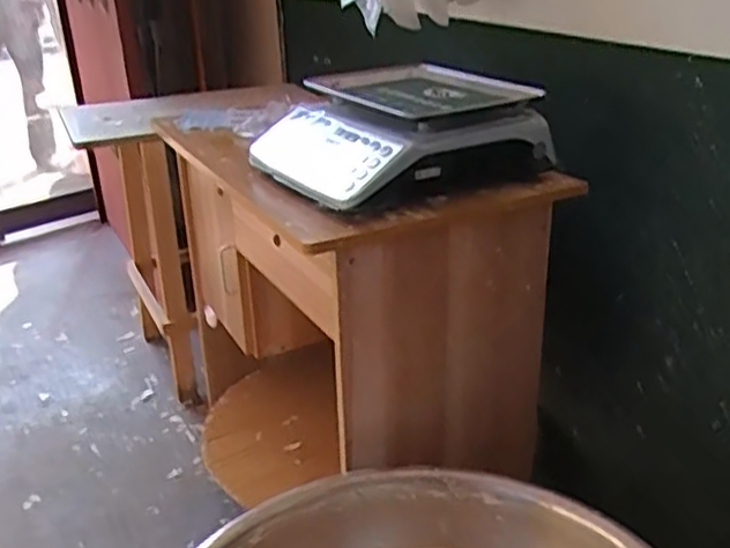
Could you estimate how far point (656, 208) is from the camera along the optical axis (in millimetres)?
1163

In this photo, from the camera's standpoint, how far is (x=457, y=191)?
101.9cm

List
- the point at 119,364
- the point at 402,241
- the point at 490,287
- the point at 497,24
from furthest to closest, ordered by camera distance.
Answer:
the point at 119,364, the point at 497,24, the point at 490,287, the point at 402,241

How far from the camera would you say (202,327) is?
174.1cm

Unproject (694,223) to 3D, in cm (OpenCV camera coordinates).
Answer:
(46.4, -7.1, 108.6)

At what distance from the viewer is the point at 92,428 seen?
1947 mm

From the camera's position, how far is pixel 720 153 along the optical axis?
3.366ft

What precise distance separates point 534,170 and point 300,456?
2.347 ft

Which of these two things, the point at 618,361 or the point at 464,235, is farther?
the point at 618,361

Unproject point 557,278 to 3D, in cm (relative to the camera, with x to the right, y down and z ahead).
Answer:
(33.2, 0.7, 133.3)

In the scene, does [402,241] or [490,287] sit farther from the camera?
[490,287]

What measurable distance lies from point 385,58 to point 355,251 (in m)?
0.559

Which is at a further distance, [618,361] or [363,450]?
[618,361]

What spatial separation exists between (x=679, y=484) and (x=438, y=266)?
63.3 centimetres

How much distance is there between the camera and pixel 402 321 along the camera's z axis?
1.038m

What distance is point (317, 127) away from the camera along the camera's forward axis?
3.599ft

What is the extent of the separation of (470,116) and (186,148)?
58.8 centimetres

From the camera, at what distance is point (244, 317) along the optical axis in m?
1.439

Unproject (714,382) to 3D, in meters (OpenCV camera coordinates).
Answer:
(0.529, 0.164, 1.169)

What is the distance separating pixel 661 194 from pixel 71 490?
1.392 meters

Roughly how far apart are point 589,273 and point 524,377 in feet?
0.783

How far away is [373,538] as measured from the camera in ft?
3.356

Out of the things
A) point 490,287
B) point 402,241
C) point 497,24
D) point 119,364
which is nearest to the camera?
point 402,241
